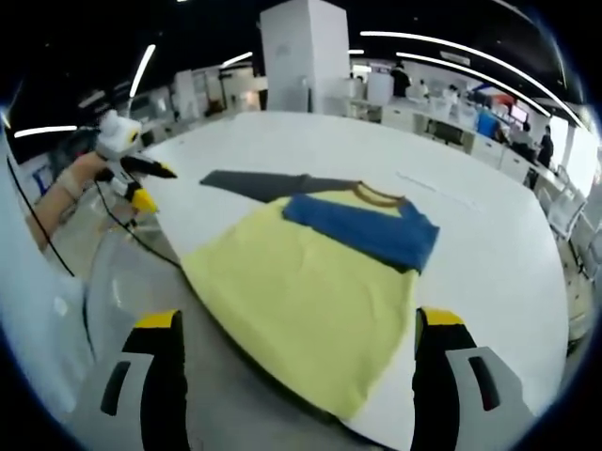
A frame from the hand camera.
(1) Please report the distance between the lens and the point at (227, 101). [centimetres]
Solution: ~531cm
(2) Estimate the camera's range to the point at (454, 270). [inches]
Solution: ~11in
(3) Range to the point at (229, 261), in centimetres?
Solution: ~33cm
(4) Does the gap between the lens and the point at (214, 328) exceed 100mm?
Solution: yes
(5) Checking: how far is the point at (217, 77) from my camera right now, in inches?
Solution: ~184in
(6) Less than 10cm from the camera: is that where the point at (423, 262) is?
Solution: no
